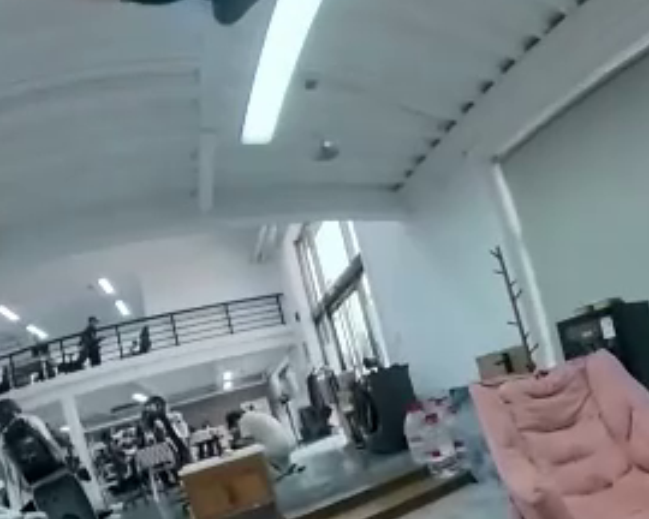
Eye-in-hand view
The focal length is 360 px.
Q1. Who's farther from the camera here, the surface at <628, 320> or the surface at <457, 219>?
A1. The surface at <457, 219>.

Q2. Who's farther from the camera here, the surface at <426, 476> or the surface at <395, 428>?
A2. The surface at <395, 428>.

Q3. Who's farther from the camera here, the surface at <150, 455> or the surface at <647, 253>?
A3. The surface at <150, 455>.

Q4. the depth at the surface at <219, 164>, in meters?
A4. 3.12 meters.

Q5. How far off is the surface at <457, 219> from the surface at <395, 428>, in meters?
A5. 2.17 meters.

